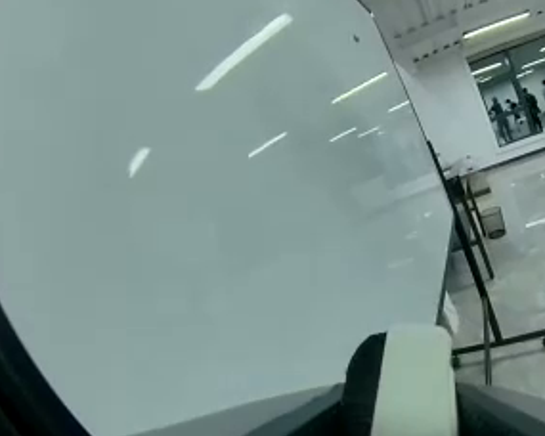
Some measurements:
[request] Can you estimate how far the eraser near [412, 423] is from pixel [408, 333]? Give it in centimeters. Answer in JSON.
[reply] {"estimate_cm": 3.6}
[request] which is deeper pixel [540, 217] or the eraser near [412, 423]
Answer in JSON.
[reply] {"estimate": "pixel [540, 217]"}
[request] Quick one: pixel [509, 270] or pixel [456, 130], which is farther out from the camera? Answer in JSON.
[reply] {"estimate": "pixel [456, 130]"}
